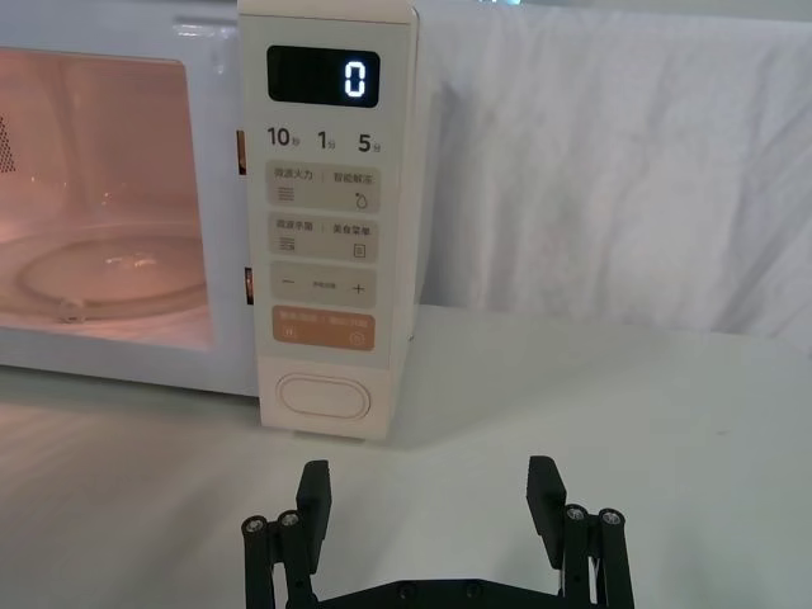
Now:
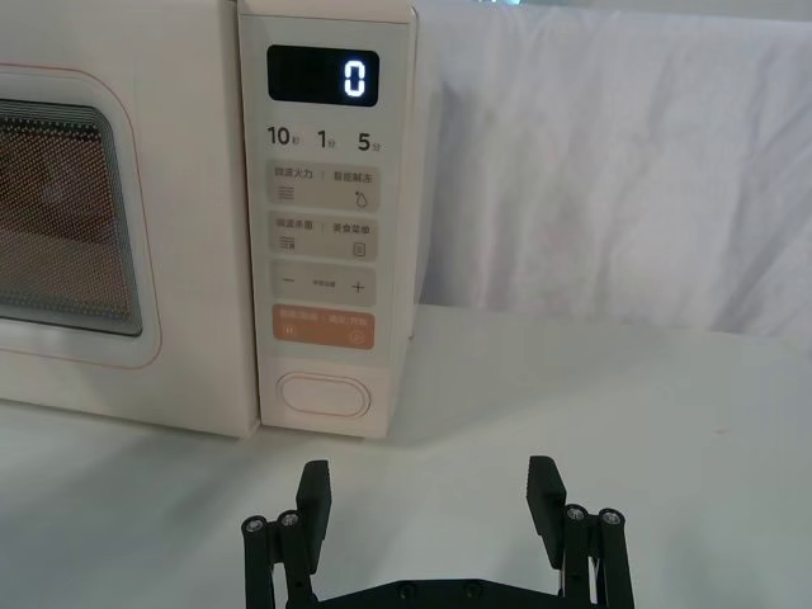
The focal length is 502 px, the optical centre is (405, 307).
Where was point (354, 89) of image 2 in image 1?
[354, 90]
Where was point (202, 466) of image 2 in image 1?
[202, 468]
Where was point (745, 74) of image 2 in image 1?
[745, 74]
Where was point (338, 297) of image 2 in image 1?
[338, 298]
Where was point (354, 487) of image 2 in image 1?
[354, 489]
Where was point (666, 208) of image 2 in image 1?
[667, 209]
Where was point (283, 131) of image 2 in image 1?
[283, 132]
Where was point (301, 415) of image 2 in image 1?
[301, 417]
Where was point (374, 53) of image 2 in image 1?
[375, 54]
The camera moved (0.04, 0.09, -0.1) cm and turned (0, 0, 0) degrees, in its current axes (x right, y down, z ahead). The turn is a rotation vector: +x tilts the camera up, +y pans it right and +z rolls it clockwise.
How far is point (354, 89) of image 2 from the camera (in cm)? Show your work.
Match in image 1: (354, 90)
Lens distortion: small
Without the rotation = (354, 90) rotated by (0, 0, 0) degrees = (354, 90)
Disparity in y = 90 - 89 = 1 px, too small to triangulate
Depth by eye: about 23.1 cm
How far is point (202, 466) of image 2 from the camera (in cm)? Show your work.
Match in image 1: (202, 468)
Lens distortion: small
Without the rotation = (202, 468) rotated by (0, 0, 0) degrees = (202, 468)
Disparity in y = 468 - 466 = 2 px, too small to triangulate
Depth by eye: about 29.7 cm
